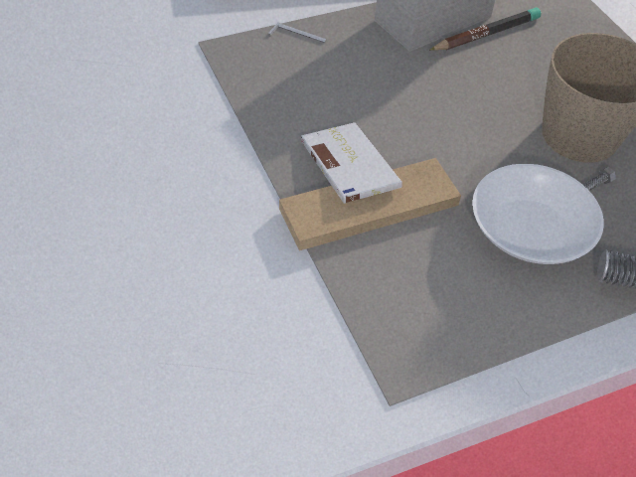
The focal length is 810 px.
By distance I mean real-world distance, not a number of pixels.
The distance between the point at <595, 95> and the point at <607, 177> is 2.8 in.
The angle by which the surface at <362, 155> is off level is 10 degrees.
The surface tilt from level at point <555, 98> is 82 degrees.
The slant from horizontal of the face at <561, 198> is 42 degrees.
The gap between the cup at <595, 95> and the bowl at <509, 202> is 1.3 in.
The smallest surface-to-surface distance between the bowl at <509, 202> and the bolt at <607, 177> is 0.5 in.
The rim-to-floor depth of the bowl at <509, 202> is 0.6 in.
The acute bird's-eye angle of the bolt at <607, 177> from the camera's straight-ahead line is 52 degrees.
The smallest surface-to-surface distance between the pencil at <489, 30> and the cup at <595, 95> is 3.5 in.
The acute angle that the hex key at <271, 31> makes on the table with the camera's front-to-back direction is 67 degrees.
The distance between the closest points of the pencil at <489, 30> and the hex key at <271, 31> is 3.1 in.
